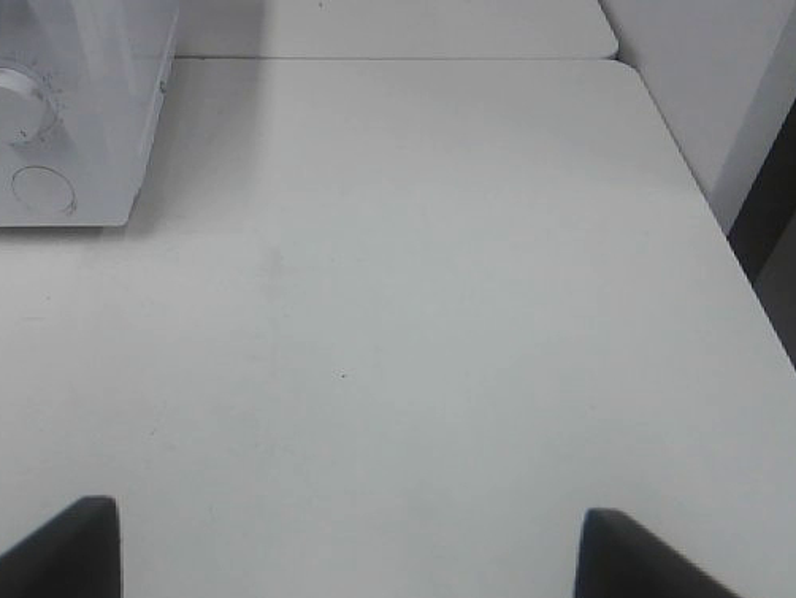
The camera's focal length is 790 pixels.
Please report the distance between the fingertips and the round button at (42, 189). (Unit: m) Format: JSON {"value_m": 0.43}
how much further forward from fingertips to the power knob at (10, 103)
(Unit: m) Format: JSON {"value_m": 0.34}
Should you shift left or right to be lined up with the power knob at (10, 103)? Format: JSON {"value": "left"}
